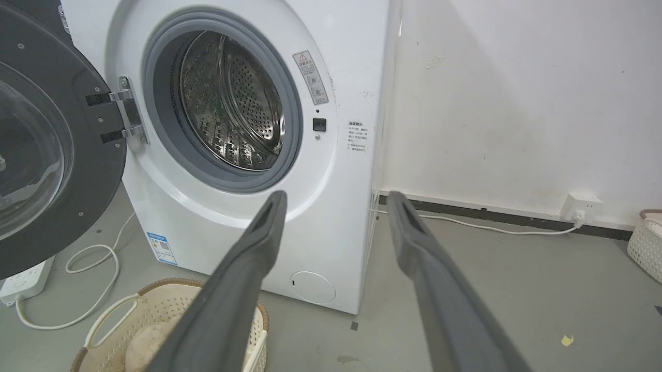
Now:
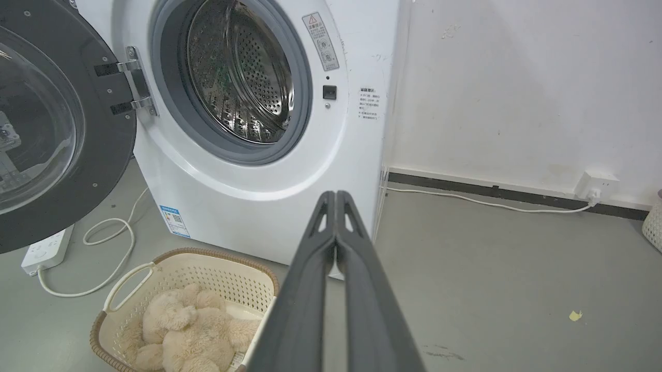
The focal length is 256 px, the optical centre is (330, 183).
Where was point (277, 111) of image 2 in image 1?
[268, 136]
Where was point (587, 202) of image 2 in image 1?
[573, 224]
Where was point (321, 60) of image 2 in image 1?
[311, 95]
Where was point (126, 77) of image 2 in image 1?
[118, 107]
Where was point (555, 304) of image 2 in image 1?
[547, 328]
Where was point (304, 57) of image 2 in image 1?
[295, 91]
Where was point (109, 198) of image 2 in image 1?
[94, 223]
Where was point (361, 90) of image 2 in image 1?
[349, 123]
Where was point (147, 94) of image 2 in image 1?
[138, 122]
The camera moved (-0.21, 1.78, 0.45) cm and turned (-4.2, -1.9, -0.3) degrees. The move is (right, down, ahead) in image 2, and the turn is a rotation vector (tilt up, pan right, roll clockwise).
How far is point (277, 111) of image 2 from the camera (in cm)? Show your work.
Match in image 1: (268, 136)
Lens distortion: small
Without the rotation = (268, 136) rotated by (4.2, 1.9, 0.3) degrees = (276, 116)
Shift in y = 116 - 111 = 5 px, too small to triangulate
Depth by eye ≈ 87.0 cm
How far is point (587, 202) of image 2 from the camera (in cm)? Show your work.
Match in image 1: (573, 224)
Lens distortion: too large to triangulate
Depth by eye ≈ 85.3 cm
